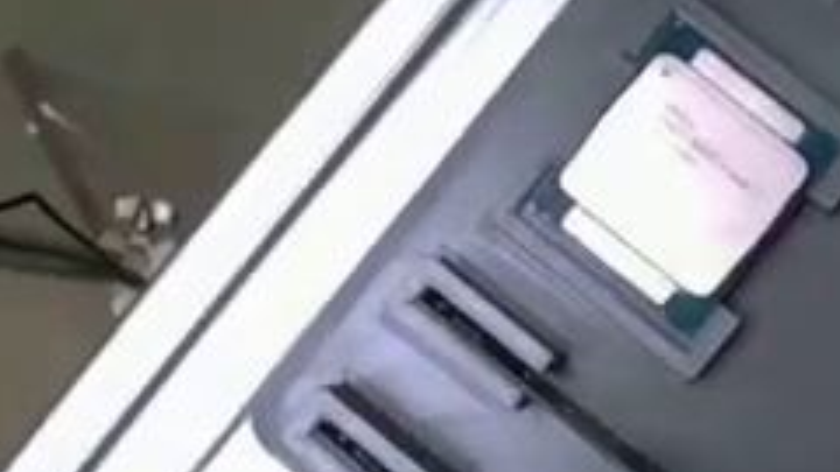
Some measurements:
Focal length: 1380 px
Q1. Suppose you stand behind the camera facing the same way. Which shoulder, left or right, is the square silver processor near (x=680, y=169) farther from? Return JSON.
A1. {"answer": "left"}

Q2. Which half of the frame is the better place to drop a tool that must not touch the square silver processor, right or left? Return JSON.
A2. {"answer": "left"}

